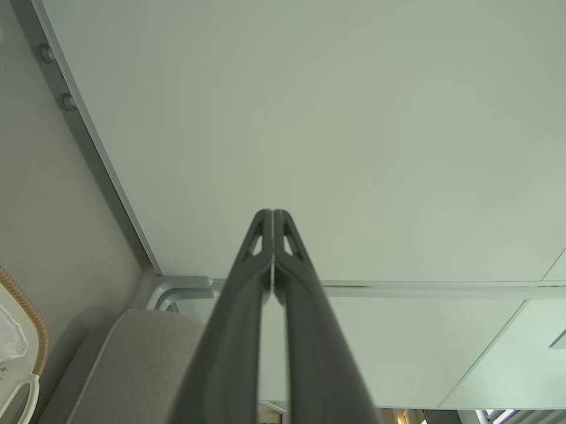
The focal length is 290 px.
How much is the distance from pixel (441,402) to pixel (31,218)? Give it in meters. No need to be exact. 1.77 meters
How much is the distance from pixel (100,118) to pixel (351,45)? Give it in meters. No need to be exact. 0.51 meters
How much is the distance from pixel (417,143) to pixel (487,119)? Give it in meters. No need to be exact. 0.12 meters
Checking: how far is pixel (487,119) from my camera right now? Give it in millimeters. 536 millimeters
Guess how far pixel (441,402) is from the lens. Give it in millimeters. 1409 millimeters
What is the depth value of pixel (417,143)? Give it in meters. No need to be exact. 0.58 meters
